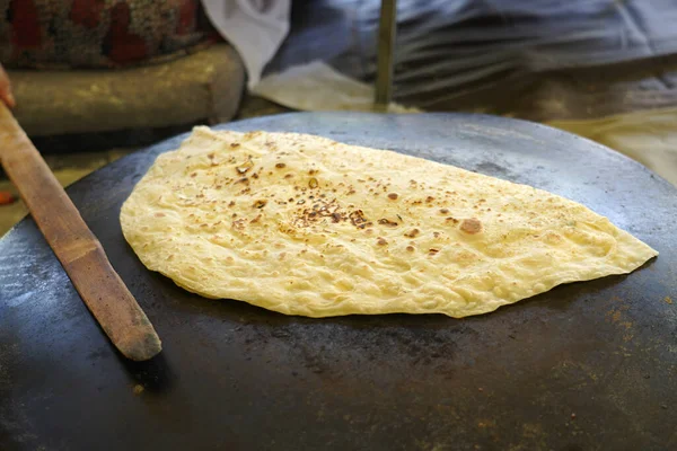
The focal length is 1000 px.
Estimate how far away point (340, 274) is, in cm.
81.0
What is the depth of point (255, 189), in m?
0.91
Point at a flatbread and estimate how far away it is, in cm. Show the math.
Pixel: (355, 231)
Edges: (125, 209), (653, 254)
Size in the image = sqrt((653 - 125)**2 + (254 - 209)**2) = 530 px
Actual size ~ 45.0 cm
Distance = focal length * actual size / size in the image = 1000 * 45.0 / 530 = 84.9 cm
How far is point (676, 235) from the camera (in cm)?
84.5
